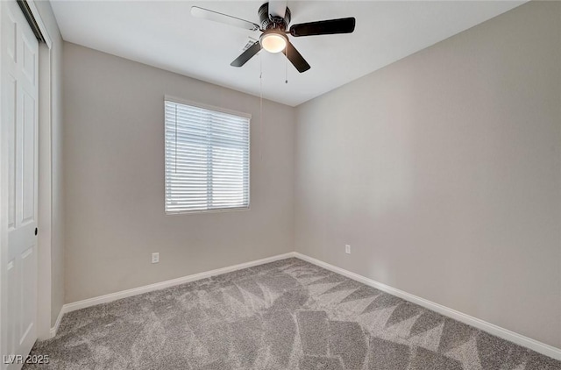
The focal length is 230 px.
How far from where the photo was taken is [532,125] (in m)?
1.82

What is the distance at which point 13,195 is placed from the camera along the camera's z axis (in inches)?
56.0

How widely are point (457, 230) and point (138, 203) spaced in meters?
3.35

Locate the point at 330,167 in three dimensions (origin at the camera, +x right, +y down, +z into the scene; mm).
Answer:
(748, -258, 3537)

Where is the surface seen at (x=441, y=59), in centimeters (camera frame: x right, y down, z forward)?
(159, -124, 232)

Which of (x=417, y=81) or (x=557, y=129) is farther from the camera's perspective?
(x=417, y=81)

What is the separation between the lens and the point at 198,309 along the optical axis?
237 cm

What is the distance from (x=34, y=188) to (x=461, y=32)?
150 inches

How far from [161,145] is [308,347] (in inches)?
102

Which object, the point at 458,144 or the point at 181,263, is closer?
the point at 458,144

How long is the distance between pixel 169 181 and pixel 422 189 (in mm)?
2912

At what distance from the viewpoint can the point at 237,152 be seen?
353cm

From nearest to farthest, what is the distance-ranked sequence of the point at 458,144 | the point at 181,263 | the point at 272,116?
the point at 458,144 < the point at 181,263 < the point at 272,116

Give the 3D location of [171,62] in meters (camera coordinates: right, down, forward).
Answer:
(-1.26, -1.42, 2.71)

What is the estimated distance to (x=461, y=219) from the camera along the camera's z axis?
220 cm

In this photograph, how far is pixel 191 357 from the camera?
1.72 meters

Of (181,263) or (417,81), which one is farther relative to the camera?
(181,263)

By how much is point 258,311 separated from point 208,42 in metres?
2.74

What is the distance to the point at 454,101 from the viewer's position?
7.33 feet

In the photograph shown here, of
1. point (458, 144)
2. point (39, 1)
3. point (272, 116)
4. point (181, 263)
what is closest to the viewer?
point (39, 1)

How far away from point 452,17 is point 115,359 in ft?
12.5

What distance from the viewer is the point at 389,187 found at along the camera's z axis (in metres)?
2.79

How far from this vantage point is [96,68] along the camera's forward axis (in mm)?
2451
